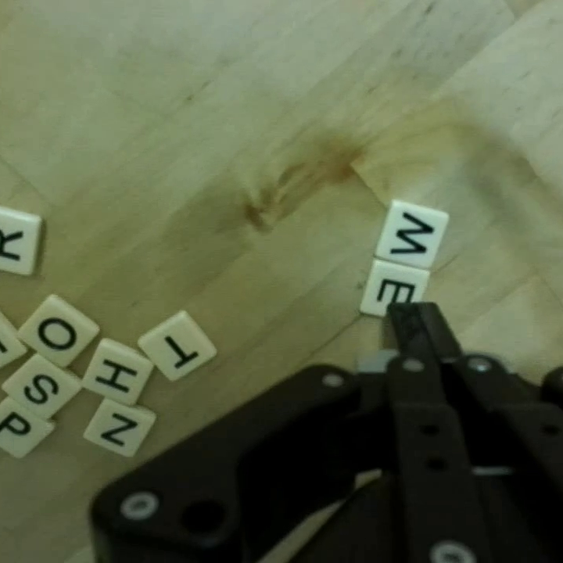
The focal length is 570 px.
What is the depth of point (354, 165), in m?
0.172
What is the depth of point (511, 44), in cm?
16.2
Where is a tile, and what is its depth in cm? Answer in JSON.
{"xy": [174, 345], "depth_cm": 18.5}
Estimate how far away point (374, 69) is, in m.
0.162
